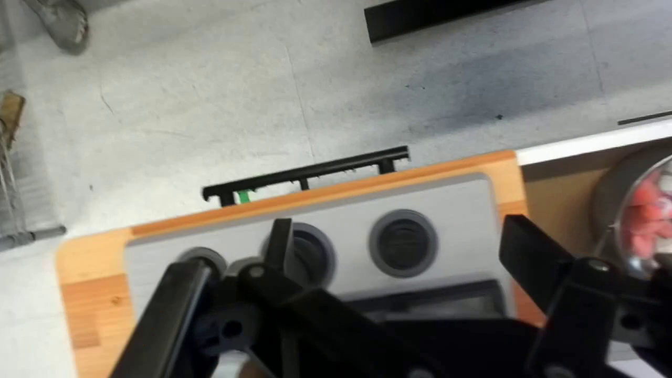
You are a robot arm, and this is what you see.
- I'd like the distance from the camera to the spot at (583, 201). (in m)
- That's 0.350 m.
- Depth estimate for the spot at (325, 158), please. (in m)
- The camera is 0.885 m from the spot at (325, 158).
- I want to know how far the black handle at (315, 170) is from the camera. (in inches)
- Roughly 13.7 in from the viewpoint.
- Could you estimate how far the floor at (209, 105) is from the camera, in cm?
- That's 92.5 cm.
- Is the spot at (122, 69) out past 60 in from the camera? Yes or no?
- No.
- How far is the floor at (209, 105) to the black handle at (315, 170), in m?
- I'd say 0.668 m.
